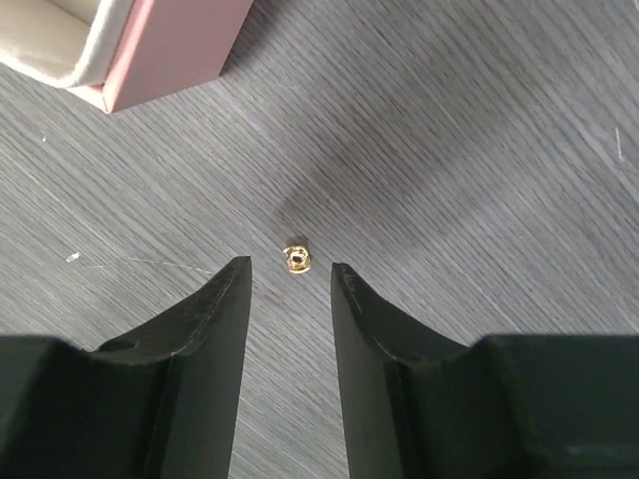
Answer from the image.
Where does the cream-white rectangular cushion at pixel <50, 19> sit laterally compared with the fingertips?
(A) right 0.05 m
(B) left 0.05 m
B
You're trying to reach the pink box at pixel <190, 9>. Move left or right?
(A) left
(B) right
A
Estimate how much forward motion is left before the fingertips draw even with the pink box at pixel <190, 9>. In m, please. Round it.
0.01 m
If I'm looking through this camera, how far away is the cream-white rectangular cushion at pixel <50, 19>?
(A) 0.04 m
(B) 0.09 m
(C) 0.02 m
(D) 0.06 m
B
